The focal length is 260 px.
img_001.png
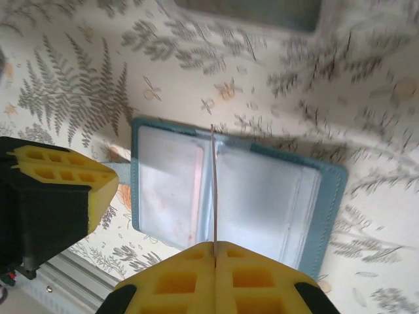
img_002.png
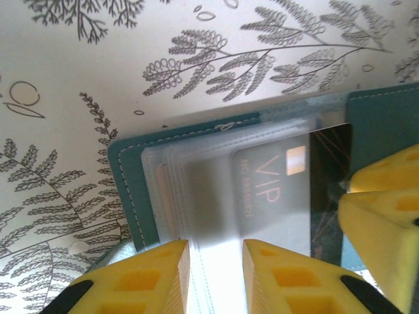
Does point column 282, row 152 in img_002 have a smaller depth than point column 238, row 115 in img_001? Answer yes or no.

Yes

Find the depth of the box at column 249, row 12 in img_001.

0.149 metres

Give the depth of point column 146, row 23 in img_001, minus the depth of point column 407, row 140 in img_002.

0.058 metres

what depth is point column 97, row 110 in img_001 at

0.223 metres

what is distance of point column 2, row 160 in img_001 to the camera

0.131 metres

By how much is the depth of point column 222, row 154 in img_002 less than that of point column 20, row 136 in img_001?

0.191 metres

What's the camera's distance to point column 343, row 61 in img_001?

0.135 metres

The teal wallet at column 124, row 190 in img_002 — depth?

0.092 metres

